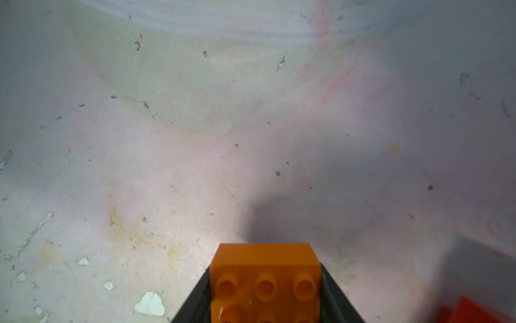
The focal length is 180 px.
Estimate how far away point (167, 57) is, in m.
0.113
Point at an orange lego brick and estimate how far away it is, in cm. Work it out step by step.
Position in the image: (264, 278)
Edges: (210, 283), (319, 283)
Span in pixels = 319 − 210 = 109 px
Real span ≈ 4.1 cm
Distance from the camera = focal length × real span / span in pixels = 180 × 4.1 / 109 = 6.8 cm
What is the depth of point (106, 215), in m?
0.123
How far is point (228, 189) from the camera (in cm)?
11.8
